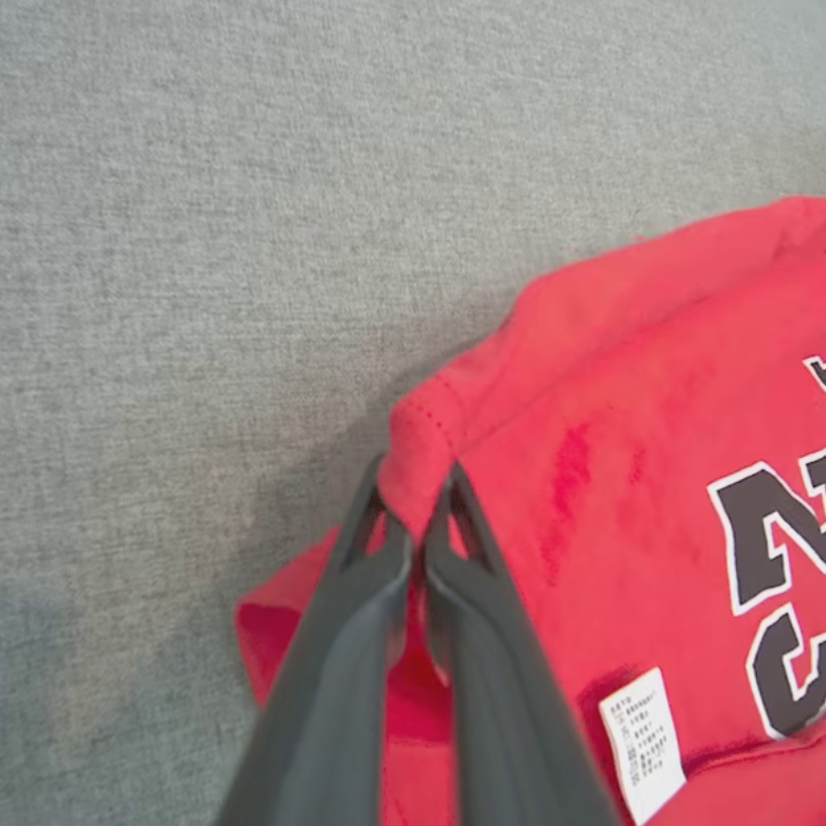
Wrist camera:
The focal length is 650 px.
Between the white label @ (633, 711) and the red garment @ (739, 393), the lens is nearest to the white label.
